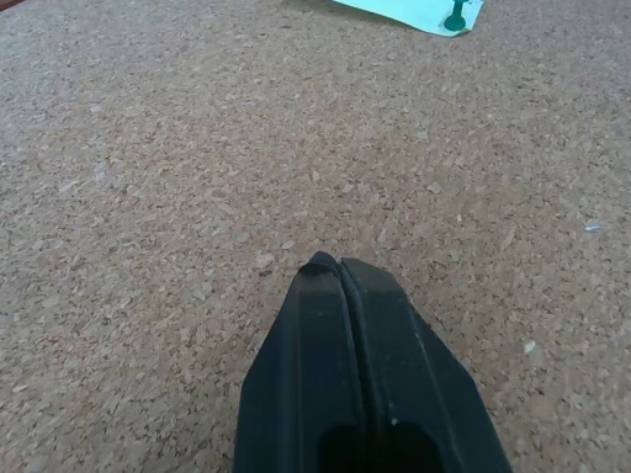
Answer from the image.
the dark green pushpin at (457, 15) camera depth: 18 centimeters
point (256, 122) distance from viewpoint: 15 centimeters
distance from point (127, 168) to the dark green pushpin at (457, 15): 13 centimeters
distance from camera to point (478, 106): 15 centimeters
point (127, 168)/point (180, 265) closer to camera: point (180, 265)
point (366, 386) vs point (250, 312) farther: point (250, 312)
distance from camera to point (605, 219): 12 centimeters
